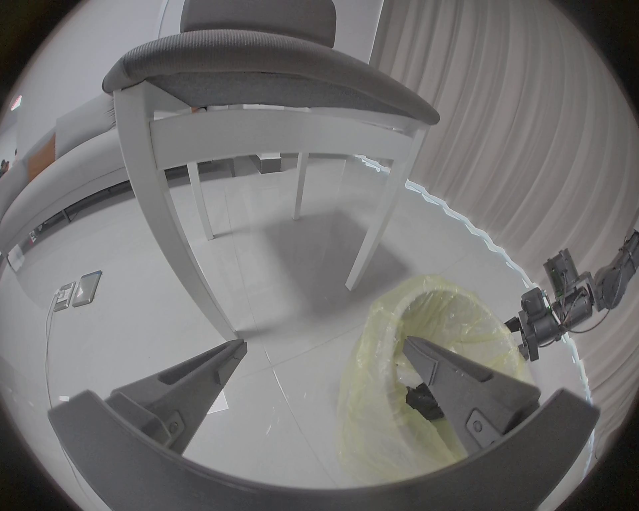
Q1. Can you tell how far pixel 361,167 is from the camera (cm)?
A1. 150.2cm

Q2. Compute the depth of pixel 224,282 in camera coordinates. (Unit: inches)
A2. 16.9in

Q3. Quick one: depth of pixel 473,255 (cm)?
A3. 75.7cm

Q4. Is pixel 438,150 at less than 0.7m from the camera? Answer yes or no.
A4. no

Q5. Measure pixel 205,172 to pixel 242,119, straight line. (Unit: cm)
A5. 119.9cm

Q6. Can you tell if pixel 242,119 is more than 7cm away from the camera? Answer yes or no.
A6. yes

